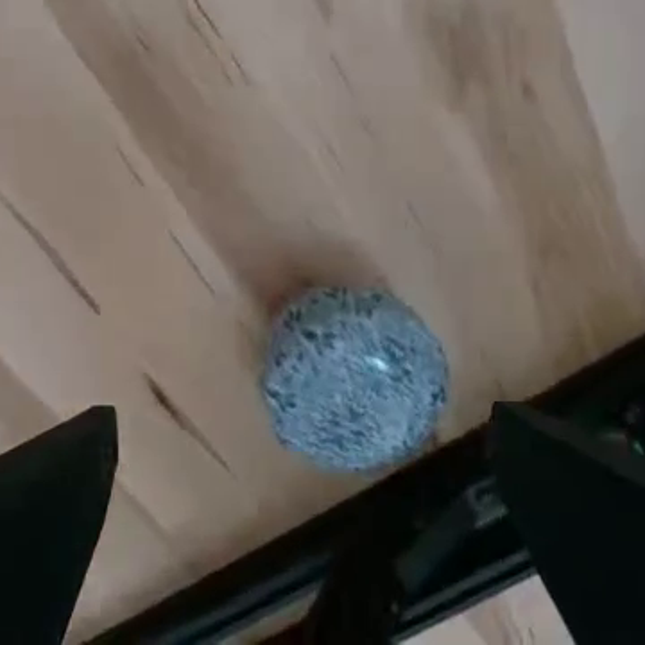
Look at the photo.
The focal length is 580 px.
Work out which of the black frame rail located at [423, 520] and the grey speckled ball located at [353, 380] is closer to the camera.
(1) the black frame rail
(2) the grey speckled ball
2
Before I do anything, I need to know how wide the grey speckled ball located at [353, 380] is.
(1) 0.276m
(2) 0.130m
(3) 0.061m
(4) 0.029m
3
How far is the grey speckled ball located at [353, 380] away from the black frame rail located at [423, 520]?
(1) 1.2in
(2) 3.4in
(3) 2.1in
2
